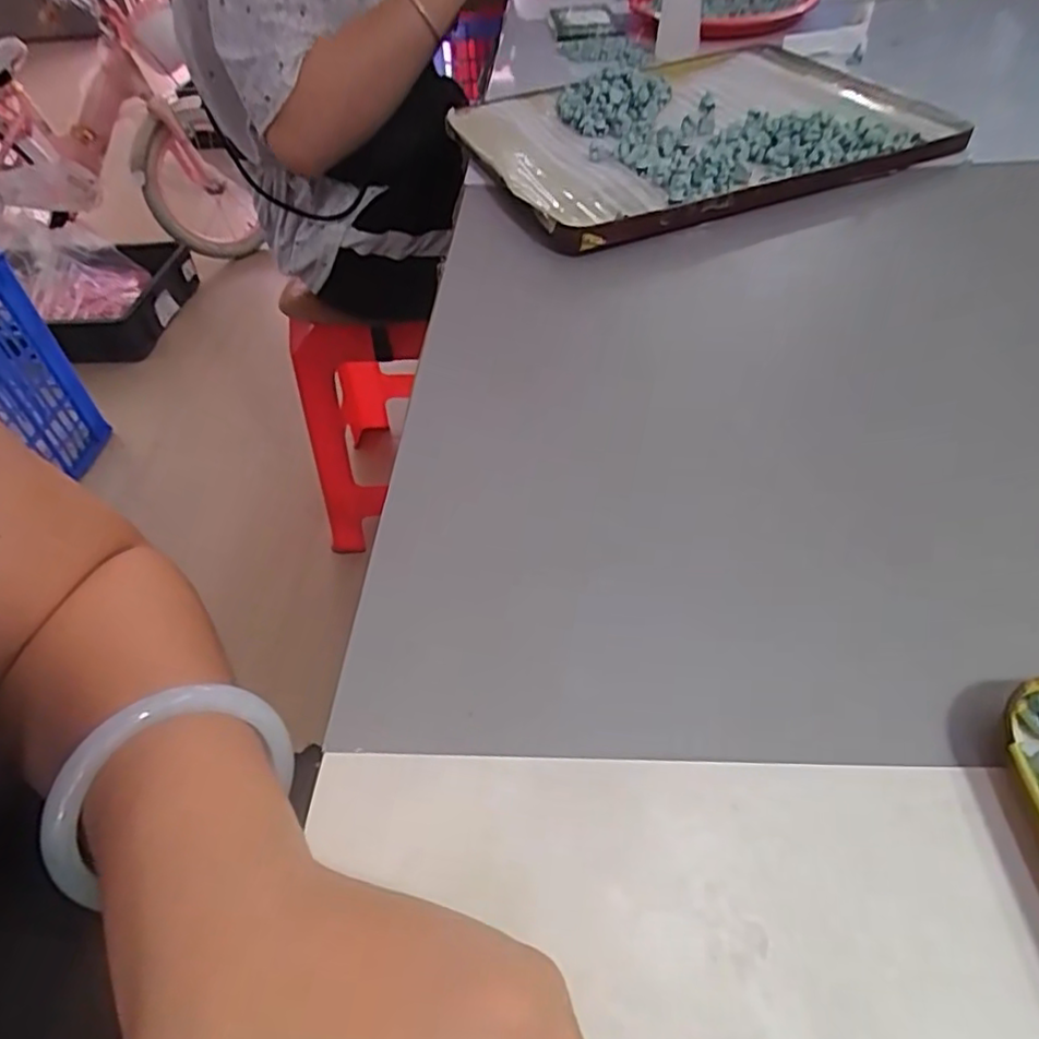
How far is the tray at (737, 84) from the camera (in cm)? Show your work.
Endpoints: (451, 114), (970, 134)
Actual size: about 37.7 cm
Apparent size = sqrt((970 - 451)^2 + (134 - 114)^2) = 519 px
Focal length: about 680 px
Distance = focal length * actual size / apparent size = 680 * 37.7 / 519 = 49.4 cm
